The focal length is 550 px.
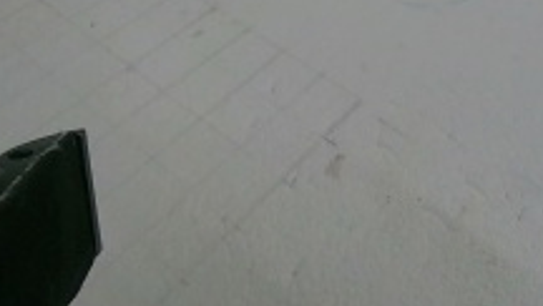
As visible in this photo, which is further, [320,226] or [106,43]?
[106,43]

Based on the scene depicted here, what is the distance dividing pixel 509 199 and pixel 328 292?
7.2 cm

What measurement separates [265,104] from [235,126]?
0.015 meters

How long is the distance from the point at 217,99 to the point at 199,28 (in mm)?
40

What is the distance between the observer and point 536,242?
0.175 meters

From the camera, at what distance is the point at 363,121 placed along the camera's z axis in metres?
0.201

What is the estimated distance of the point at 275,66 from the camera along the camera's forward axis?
21.5 centimetres

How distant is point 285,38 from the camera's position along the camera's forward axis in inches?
8.86

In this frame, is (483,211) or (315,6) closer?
(483,211)

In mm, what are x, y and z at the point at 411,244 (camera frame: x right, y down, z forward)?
(44, 29, 173)

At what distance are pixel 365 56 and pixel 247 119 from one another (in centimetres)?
5.9

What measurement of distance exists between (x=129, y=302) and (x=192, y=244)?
0.080 ft

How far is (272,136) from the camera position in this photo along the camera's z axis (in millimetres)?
196

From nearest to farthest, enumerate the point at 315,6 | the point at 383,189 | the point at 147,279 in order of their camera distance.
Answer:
the point at 147,279 < the point at 383,189 < the point at 315,6

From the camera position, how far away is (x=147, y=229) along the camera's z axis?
17.3cm

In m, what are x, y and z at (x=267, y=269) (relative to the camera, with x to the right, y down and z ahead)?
(-0.001, 0.035, 0.166)

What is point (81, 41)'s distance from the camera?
22.0cm

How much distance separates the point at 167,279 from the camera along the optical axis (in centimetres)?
16.4

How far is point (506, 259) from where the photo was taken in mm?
171

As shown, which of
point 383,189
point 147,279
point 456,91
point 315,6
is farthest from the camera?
point 315,6

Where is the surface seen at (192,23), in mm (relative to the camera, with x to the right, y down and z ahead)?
(-33, -54, 228)

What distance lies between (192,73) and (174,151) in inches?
1.45

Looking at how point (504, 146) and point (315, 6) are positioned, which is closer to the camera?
point (504, 146)
